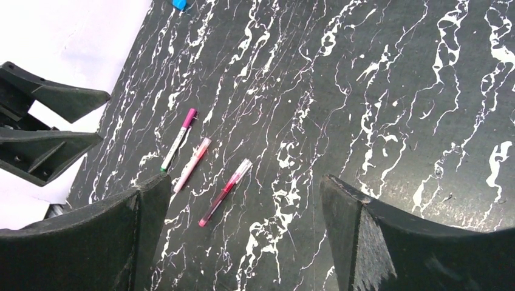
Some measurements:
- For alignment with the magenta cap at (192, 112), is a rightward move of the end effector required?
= no
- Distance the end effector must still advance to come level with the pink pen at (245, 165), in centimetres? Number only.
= 17.7
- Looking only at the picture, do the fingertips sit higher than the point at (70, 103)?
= no
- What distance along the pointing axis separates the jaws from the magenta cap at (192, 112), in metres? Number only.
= 0.312
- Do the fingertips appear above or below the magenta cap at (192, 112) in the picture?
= below
